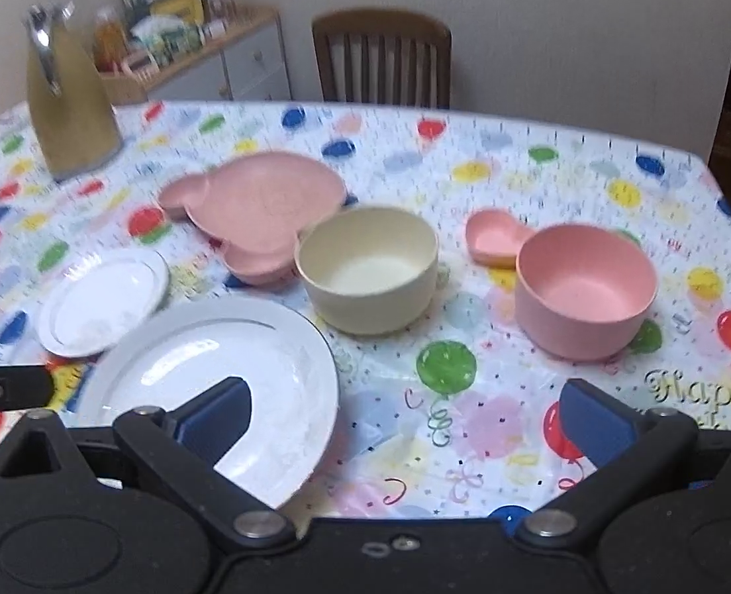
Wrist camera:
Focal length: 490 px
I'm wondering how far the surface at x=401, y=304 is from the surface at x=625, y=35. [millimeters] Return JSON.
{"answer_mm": 1118}
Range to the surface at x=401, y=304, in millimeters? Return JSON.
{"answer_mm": 361}
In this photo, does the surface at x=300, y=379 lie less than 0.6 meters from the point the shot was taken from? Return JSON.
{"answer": true}
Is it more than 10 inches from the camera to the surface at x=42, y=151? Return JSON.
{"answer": true}
